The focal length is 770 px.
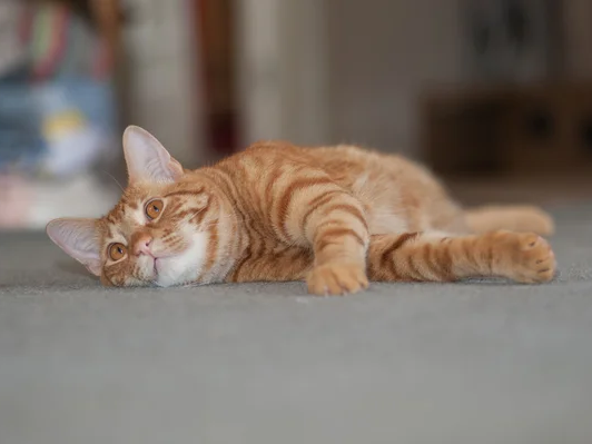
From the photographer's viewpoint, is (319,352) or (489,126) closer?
(319,352)

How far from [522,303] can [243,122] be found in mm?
5830

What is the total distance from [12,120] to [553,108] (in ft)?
15.0

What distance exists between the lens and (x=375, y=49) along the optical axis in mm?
7708

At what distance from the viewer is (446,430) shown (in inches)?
29.7

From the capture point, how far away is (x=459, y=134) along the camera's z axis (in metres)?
7.69

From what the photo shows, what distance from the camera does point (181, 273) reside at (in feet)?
5.24

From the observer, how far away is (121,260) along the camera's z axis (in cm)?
166

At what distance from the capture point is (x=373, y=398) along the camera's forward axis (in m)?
0.80

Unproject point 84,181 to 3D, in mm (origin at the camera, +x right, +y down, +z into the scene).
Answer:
(-1384, -261, 4994)

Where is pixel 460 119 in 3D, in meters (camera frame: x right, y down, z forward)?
(1.65, -1.03, 7.69)

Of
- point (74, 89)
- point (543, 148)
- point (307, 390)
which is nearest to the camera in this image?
point (307, 390)

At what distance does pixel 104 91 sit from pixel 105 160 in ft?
1.70

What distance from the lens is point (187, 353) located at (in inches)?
36.9

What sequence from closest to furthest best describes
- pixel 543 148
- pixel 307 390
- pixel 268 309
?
pixel 307 390 < pixel 268 309 < pixel 543 148

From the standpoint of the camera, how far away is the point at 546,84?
687cm

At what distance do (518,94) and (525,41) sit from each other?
2.39 ft

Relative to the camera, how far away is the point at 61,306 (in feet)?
4.10

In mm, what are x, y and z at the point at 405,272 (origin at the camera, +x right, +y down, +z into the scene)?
(219, 100, 1533)

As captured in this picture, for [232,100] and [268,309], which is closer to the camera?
[268,309]

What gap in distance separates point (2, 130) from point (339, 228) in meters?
4.23

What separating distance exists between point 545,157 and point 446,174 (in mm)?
895

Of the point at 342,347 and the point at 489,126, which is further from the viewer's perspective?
the point at 489,126
